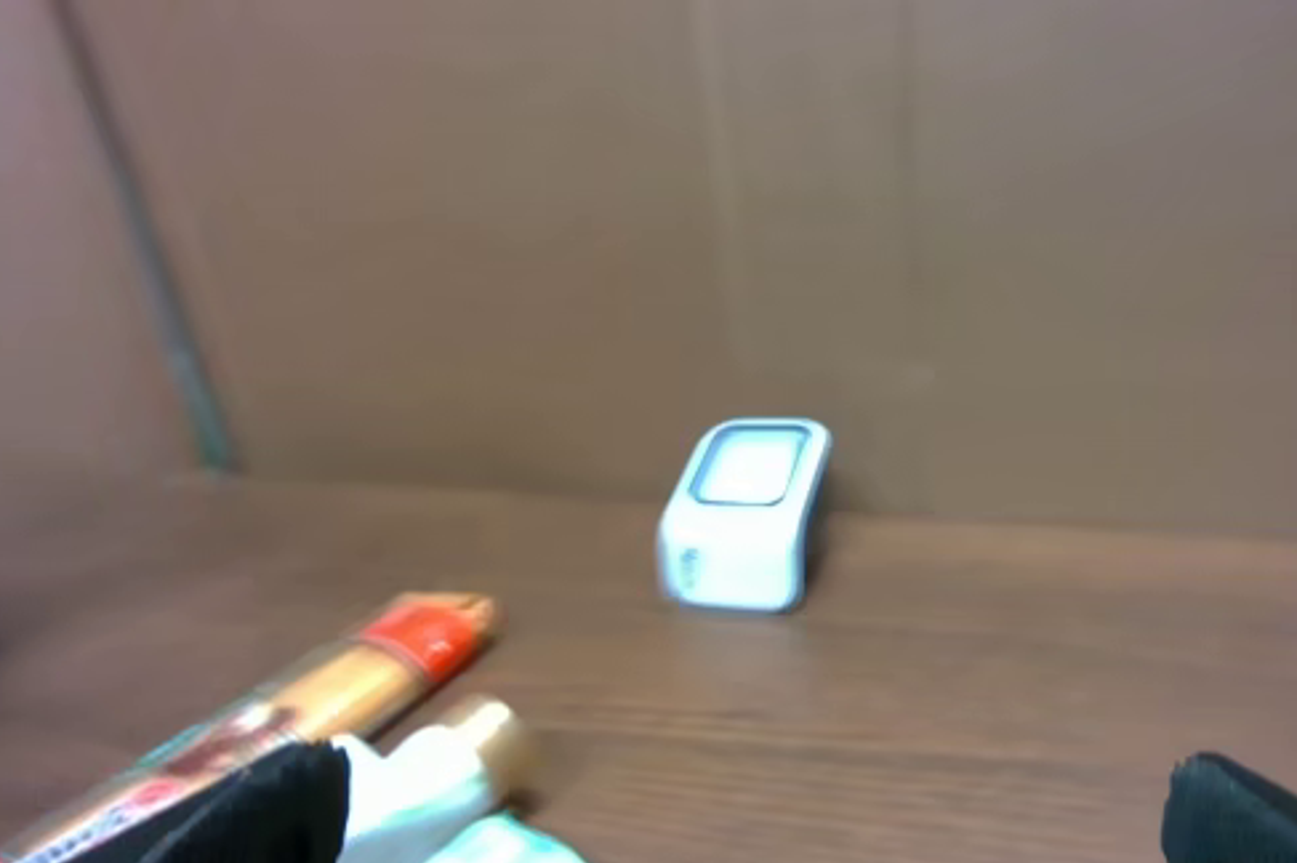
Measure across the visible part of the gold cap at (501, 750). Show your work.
Actual size ≈ 4.8 cm
Endpoints: (464, 701), (527, 784)
Apparent size = sqrt((527 - 464)^2 + (784 - 701)^2) = 104 px
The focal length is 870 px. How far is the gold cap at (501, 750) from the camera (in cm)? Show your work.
Depth = focal length * actual size / apparent size = 870 * 4.8 / 104 = 40.2 cm
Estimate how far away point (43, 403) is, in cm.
90.3
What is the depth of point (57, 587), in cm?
71.0
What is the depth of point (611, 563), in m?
0.64
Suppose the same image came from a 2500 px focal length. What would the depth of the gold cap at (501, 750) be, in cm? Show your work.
Depth = focal length * actual size / apparent size = 2500 * 4.8 / 104 = 115.4 cm
